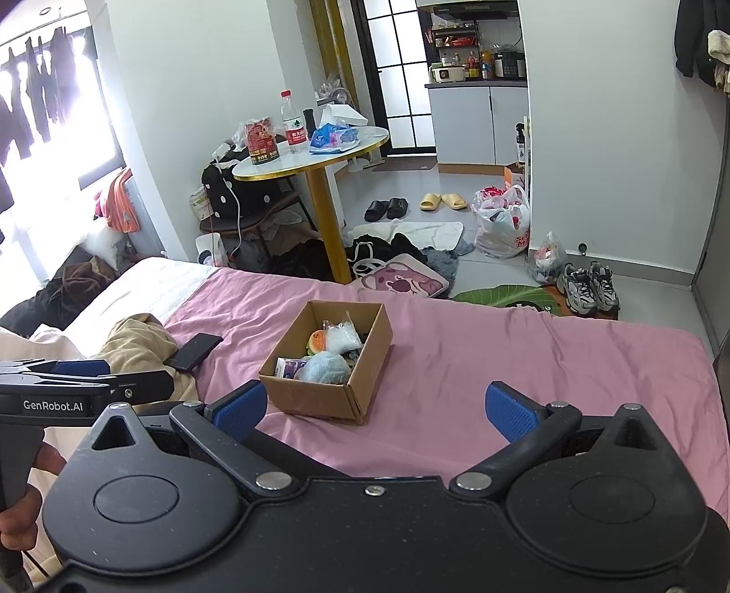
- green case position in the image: Not found
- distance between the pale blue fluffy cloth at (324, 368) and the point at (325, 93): 2885 millimeters
